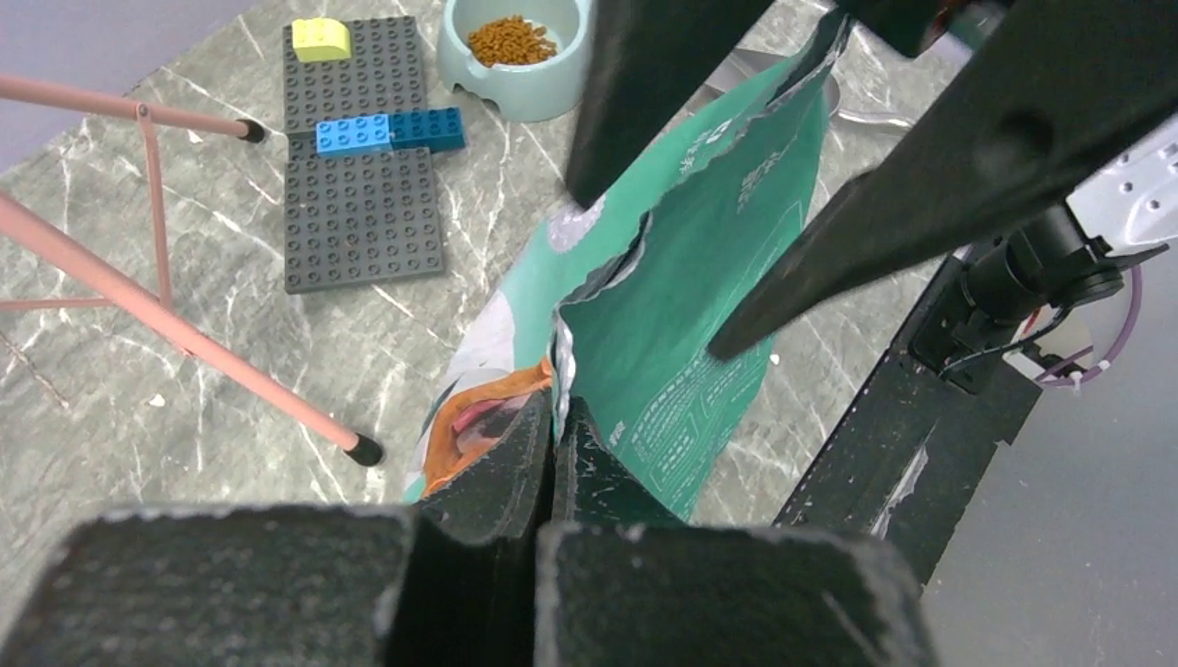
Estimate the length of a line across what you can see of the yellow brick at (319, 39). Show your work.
Physical span ≈ 4.9 cm
Edges: (294, 42), (349, 37)
Apparent span = sqrt((349 - 294)^2 + (42 - 37)^2) = 55 px
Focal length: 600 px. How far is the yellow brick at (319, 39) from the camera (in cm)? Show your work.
Depth = focal length * physical span / apparent span = 600 * 4.9 / 55 = 53.5 cm
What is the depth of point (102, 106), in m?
0.377
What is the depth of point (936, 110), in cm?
8.2
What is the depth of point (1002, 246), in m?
0.496
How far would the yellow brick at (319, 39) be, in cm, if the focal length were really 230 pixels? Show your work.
Depth = focal length * physical span / apparent span = 230 * 4.9 / 55 = 20.5 cm
